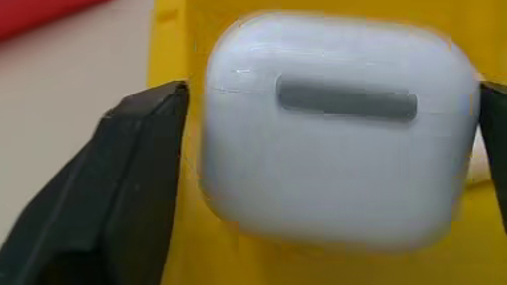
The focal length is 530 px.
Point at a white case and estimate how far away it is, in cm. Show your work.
Location: (337, 126)
Opposite edges: (204, 116), (472, 144)
Apparent span = √((472 − 204)² + (144 − 116)²) = 269 px
Physical span ≈ 5.0 cm
Depth = focal length × physical span / apparent span = 530 × 5.0 / 269 = 9.9 cm
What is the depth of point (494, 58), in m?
0.177
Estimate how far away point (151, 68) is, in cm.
13.8
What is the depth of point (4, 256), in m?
0.061
